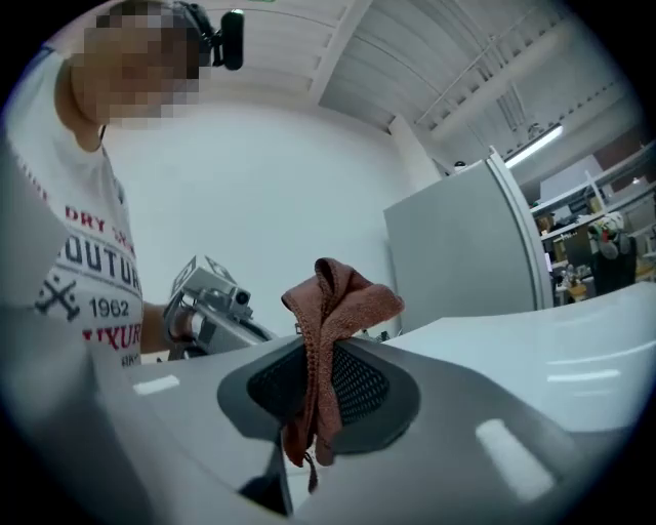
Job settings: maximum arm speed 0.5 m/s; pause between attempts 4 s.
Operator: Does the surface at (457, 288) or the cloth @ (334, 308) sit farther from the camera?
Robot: the surface at (457, 288)
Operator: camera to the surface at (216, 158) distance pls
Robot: 24.9 inches
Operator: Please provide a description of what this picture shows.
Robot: A wide-angle view shows a brown cloth held by a dark gripper, with a person in a white printed T-shirt on the left holding a metallic device, inside a white-walled room.
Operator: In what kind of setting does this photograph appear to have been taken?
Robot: An indoor workspace with white walls
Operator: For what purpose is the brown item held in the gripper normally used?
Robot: It is a cloth, which is normally used for wiping or drying things.
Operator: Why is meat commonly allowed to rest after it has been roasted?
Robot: Resting allows the meat to retain more of its juices when it is cut.
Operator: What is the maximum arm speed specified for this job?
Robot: 0.5 m/s
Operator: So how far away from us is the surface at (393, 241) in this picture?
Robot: 27.1 inches
